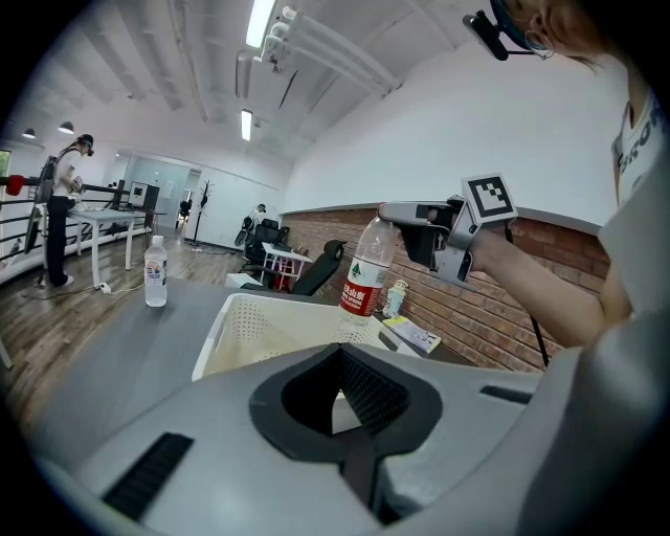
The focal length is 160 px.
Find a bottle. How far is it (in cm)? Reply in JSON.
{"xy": [375, 248], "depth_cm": 24.3}
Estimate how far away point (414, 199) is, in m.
0.814
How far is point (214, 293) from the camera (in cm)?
51.3
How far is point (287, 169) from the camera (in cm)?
417.6
